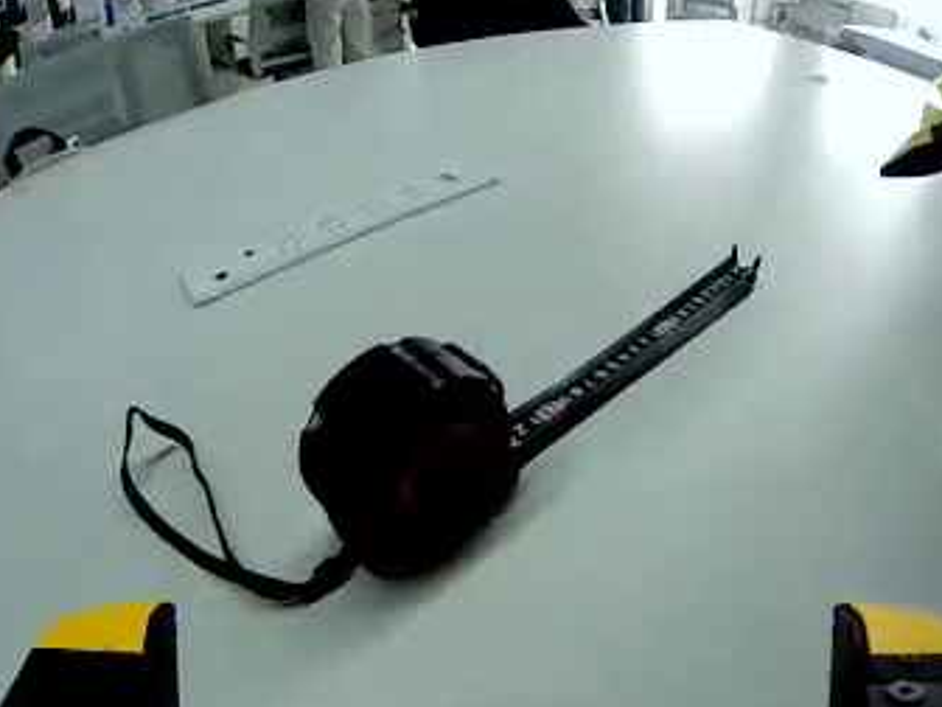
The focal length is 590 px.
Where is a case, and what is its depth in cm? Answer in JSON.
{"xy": [407, 455], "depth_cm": 20.2}
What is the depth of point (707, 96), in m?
0.837
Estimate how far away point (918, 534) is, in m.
0.243
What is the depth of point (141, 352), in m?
0.337
